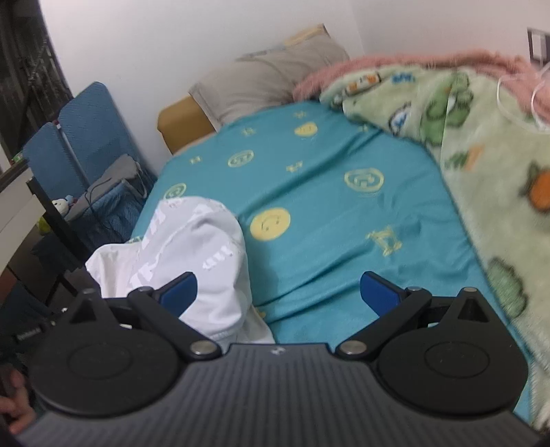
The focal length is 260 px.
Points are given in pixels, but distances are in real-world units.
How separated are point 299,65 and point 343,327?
3.268 feet

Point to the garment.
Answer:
(193, 254)

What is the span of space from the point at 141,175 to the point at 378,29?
51.00 inches

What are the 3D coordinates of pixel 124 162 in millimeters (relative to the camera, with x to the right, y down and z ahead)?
(-767, -254, 1082)

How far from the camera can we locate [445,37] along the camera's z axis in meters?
0.55

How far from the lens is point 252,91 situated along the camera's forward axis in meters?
0.93

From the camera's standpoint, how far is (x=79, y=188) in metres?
1.13

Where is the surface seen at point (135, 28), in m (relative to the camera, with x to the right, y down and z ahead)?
(-0.699, -0.899, 0.845)

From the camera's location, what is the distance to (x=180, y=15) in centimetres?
86.6

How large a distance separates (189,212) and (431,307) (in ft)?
1.01

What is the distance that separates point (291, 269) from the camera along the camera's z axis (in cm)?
32.2

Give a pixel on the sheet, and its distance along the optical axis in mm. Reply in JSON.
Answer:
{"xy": [327, 193], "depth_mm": 443}

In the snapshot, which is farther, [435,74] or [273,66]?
[273,66]

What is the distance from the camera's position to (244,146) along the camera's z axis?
0.73 metres

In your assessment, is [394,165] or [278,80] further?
[278,80]

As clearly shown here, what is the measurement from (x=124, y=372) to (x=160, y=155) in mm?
1380

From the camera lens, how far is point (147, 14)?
819mm

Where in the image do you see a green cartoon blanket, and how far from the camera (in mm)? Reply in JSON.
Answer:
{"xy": [481, 144], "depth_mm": 263}

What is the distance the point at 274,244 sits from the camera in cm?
37.2
